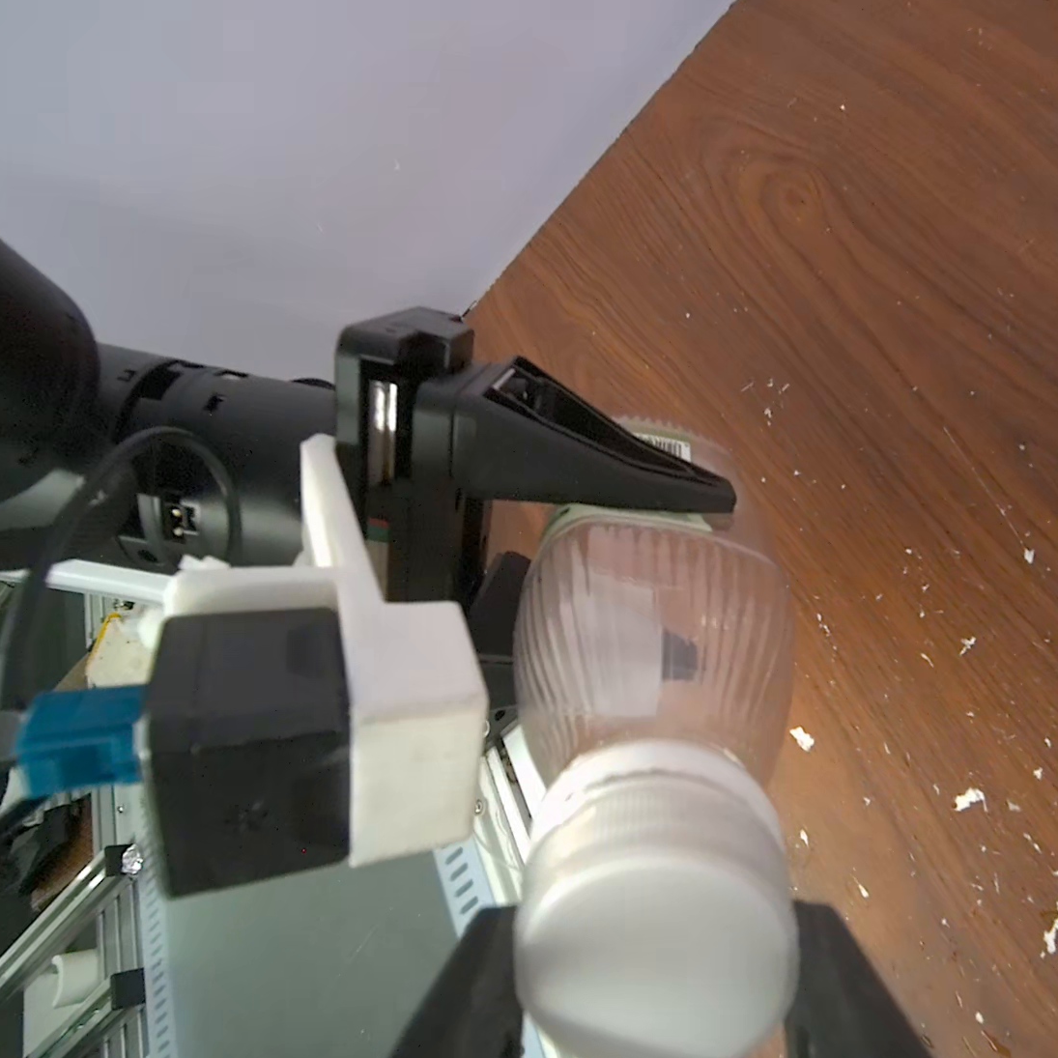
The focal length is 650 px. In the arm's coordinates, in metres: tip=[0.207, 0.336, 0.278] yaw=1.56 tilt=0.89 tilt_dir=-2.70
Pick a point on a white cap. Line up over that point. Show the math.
White cap: pixel (655, 917)
Spot straight below the gripper: (630, 943)
Gap right in the image ≈ 0.011 m
Gap up in the image ≈ 0.005 m
Image right, in the arm's axes = (cos(yaw), sin(yaw)) = (cos(1.56), sin(1.56)) = (0.011, 1.000)
Image up, in the arm's axes = (-sin(yaw), cos(yaw)) = (-1.000, 0.011)
Move = gap right · image right + gap up · image up = 0.011 · (0.011, 1.000) + 0.005 · (-1.000, 0.011) = (-0.005, 0.011) m
Target = tip + move = (0.207, 0.336) + (-0.005, 0.011) = (0.202, 0.347) m
Length of the move = √((-0.005)² + 0.011²) = 0.012 m
Lined up before moving (within 0.02 m)? 0.012 < 0.02, so yes
